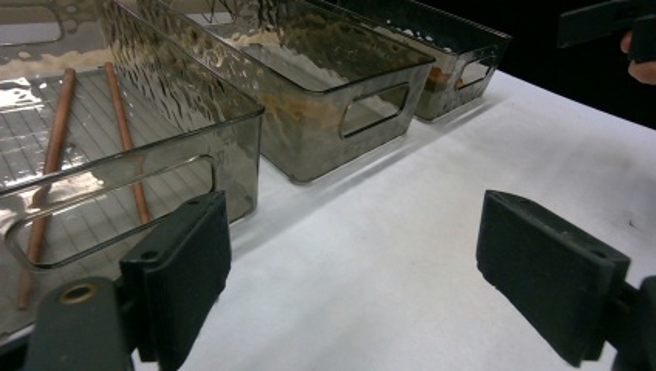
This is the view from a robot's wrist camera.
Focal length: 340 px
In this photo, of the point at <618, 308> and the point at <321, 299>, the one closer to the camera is the point at <618, 308>.
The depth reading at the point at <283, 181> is 10.0 inches.
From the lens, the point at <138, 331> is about 2.5 inches away.
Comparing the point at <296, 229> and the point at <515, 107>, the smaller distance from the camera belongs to the point at <296, 229>.
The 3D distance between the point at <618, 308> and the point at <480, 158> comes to 11.2 inches.
